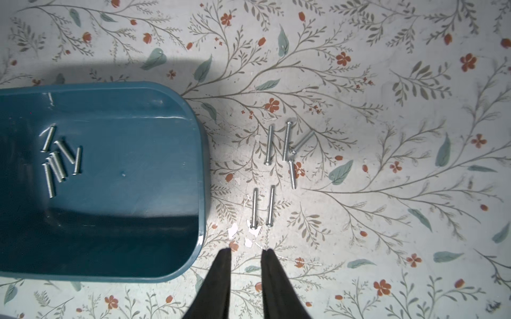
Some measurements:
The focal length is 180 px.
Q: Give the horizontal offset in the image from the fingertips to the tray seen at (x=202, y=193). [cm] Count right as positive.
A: -4.1
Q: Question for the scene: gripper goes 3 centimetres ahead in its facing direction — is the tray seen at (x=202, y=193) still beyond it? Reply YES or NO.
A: YES.
